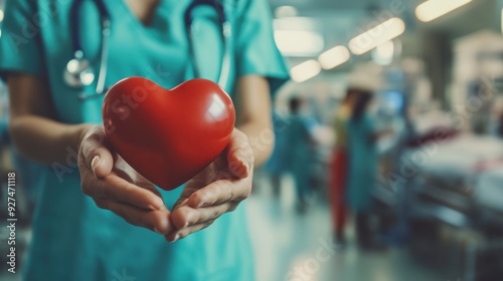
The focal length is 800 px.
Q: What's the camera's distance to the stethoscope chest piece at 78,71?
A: Its depth is about 40.0 inches.
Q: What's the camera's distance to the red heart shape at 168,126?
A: Its depth is about 33.0 inches.
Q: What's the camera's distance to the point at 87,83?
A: Its depth is about 40.4 inches.
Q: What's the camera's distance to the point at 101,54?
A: Its depth is about 40.6 inches.
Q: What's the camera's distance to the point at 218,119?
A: Its depth is about 33.5 inches.
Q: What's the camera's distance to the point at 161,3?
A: Its depth is about 42.0 inches.
